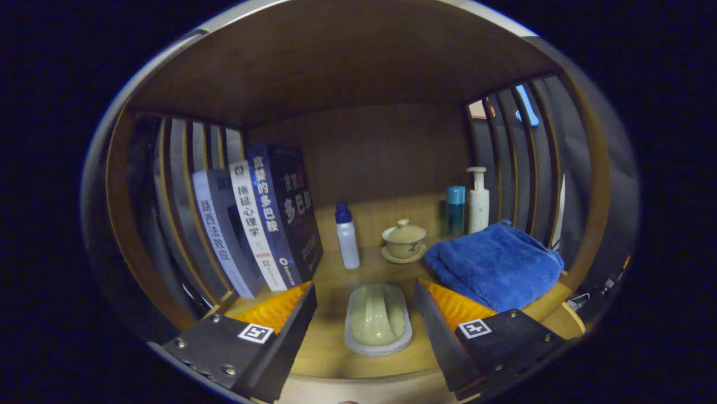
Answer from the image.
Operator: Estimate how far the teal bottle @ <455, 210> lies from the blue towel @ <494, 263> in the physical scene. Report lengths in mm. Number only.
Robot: 178
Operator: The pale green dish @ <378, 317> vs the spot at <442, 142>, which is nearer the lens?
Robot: pale green dish @ <378, 317>
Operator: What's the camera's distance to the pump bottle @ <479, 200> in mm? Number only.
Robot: 339
